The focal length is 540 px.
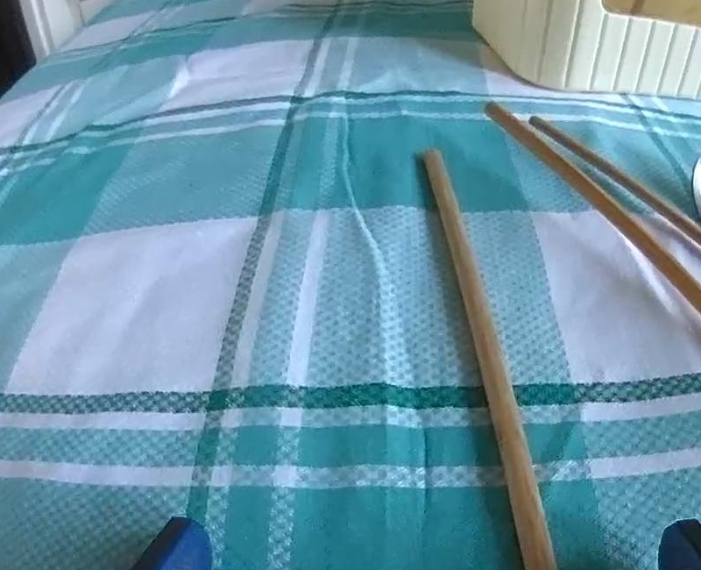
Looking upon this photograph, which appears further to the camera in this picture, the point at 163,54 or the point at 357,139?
the point at 163,54

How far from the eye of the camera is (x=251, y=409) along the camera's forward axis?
0.448 feet

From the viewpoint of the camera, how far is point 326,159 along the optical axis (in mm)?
217

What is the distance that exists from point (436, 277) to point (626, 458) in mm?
78

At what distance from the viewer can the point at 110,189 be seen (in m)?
0.221

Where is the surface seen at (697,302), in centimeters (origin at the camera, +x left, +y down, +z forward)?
(-10.7, 0.2, 14.4)

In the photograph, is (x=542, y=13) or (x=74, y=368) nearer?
(x=74, y=368)

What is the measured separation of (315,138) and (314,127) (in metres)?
0.010

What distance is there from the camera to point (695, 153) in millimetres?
217

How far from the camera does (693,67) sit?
0.245 m

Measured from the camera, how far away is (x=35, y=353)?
0.159 m

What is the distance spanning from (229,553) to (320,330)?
67mm

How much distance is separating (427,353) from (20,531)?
124 mm

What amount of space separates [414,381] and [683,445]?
74 mm

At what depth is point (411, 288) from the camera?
16.3 cm

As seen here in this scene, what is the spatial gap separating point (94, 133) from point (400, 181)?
0.576 ft

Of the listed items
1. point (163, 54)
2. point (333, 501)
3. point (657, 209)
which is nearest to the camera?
point (333, 501)

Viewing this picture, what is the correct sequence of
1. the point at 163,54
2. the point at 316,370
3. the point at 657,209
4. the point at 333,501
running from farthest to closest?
1. the point at 163,54
2. the point at 657,209
3. the point at 316,370
4. the point at 333,501

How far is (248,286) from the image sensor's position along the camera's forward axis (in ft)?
0.553

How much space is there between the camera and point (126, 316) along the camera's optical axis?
166 millimetres

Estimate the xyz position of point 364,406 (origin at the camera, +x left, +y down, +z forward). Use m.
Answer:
(-0.003, 0.030, 0.134)

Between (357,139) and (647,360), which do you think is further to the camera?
(357,139)

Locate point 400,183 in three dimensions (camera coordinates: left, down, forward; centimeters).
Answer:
(-1.8, -3.8, 20.0)
